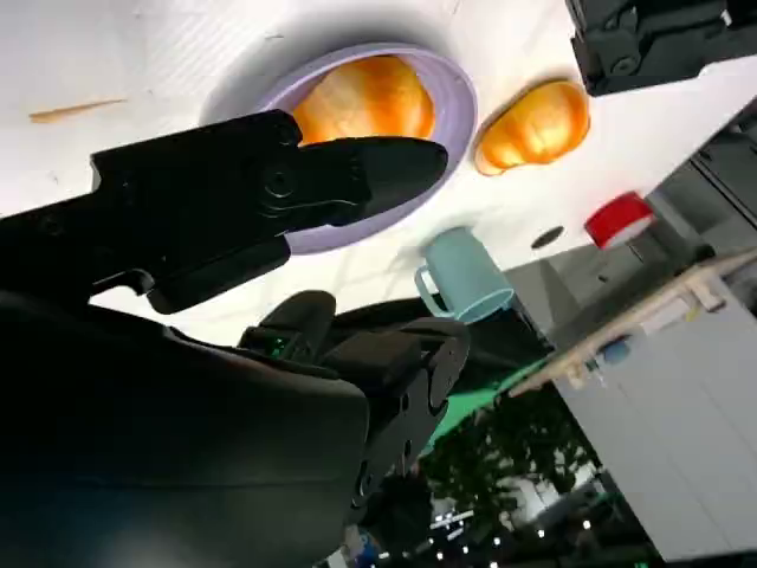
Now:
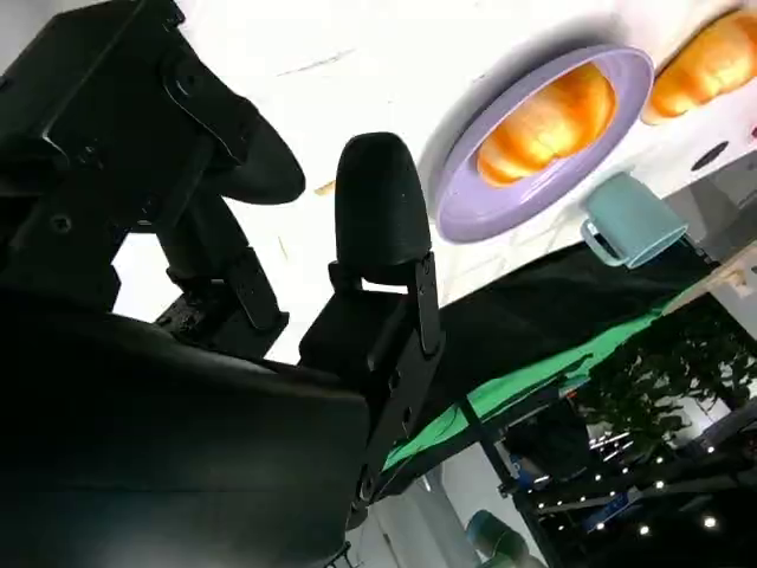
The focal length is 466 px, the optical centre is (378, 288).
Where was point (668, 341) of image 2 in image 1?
[515, 424]
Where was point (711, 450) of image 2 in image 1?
[541, 534]
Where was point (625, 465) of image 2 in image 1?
[464, 544]
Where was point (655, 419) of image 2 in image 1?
[495, 498]
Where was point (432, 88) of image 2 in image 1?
[207, 23]
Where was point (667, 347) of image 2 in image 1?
[513, 429]
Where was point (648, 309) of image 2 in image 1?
[488, 382]
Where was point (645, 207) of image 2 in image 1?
[477, 263]
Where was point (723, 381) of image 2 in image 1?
[556, 467]
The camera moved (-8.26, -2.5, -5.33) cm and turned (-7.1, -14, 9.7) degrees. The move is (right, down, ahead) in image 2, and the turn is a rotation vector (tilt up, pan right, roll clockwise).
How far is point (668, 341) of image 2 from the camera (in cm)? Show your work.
Match in image 1: (515, 424)
Lens distortion: small
With the camera's turn undone = (515, 424) rotated by (7.1, 14, -9.7) degrees = (664, 338)
Shift in x = 664 − 668 = -4 px, too small to triangulate
Estimated depth ≈ 382.5 cm
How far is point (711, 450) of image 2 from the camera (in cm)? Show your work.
Match in image 1: (541, 534)
Lens distortion: small
With the camera's turn undone = (541, 534) rotated by (7.1, 14, -9.7) degrees = (709, 449)
Shift in x = 709 − 711 = -2 px, too small to triangulate
Estimated depth ≈ 419.7 cm
